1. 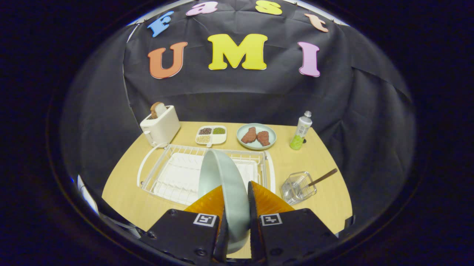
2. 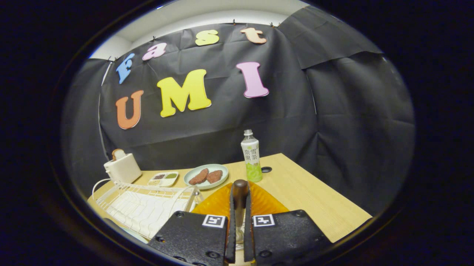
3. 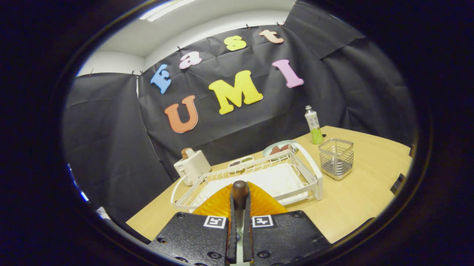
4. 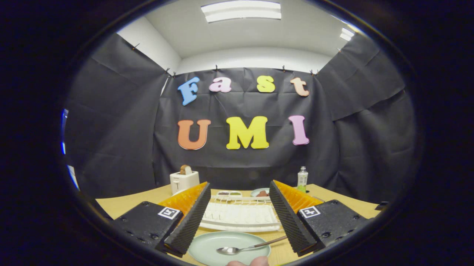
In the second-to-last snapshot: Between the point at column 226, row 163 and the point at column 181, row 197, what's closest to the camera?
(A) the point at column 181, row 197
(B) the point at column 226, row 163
(A) the point at column 181, row 197
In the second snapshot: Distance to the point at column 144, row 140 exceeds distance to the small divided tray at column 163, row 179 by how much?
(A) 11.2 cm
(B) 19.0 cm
(B) 19.0 cm
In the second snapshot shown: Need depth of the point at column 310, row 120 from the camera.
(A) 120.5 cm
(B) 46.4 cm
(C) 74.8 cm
(C) 74.8 cm
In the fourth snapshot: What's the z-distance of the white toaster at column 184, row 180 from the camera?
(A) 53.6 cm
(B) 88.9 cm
(A) 53.6 cm
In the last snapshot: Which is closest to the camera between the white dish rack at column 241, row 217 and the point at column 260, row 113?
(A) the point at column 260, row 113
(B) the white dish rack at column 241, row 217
(B) the white dish rack at column 241, row 217
